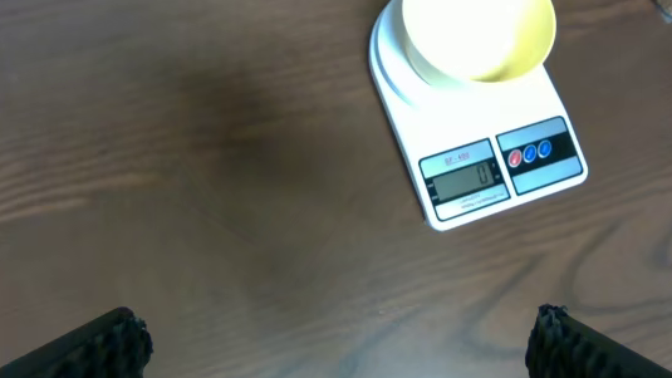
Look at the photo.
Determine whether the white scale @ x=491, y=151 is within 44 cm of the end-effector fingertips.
yes

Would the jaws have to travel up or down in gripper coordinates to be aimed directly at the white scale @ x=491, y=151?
down

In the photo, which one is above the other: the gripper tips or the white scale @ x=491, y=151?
the white scale @ x=491, y=151

